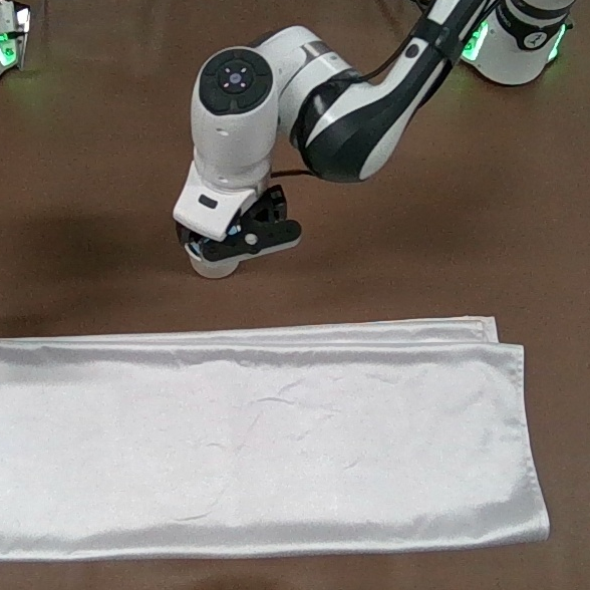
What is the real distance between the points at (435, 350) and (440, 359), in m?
0.016
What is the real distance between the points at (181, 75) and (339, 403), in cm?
68.2
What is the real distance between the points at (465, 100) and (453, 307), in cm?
41.6
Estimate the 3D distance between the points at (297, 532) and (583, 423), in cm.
48.2
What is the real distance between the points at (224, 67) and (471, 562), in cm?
78.7
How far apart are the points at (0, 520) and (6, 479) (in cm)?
6.1
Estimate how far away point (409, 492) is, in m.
1.001
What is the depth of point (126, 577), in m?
0.976
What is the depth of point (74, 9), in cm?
134.1
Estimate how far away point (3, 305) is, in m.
1.130
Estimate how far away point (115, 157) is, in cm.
122.2
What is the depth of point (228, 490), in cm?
101.1
